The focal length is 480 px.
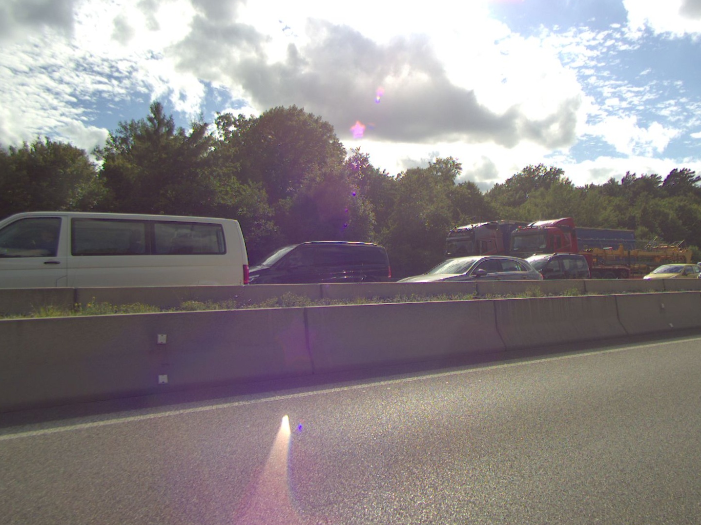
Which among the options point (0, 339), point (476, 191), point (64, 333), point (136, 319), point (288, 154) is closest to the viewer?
point (0, 339)

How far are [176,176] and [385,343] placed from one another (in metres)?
31.4

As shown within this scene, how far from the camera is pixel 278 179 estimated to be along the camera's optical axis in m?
53.4

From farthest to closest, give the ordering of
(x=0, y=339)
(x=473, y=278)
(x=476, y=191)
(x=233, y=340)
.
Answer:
(x=476, y=191)
(x=473, y=278)
(x=233, y=340)
(x=0, y=339)

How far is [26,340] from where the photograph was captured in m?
4.59

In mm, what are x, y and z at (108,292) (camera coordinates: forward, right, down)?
(6107, -3120, 370)

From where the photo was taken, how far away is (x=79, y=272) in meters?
7.08

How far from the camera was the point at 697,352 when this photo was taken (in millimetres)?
7961

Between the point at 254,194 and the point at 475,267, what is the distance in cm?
2777

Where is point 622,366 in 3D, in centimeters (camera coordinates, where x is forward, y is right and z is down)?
(670, 370, 137)

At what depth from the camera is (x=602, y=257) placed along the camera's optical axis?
27808mm

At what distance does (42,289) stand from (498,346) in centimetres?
652

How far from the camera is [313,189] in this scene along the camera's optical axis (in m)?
39.4

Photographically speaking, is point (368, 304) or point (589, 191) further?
point (589, 191)

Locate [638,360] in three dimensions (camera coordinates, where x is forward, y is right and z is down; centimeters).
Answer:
(718, 421, 138)

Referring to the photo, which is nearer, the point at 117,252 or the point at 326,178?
the point at 117,252

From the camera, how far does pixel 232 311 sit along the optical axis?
18.8 feet

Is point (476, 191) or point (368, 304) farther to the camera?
point (476, 191)

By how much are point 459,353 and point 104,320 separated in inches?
191

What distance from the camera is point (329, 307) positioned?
645 centimetres

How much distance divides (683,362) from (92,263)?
346 inches

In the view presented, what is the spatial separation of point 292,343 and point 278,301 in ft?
1.86

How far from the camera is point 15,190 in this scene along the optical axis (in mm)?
28024
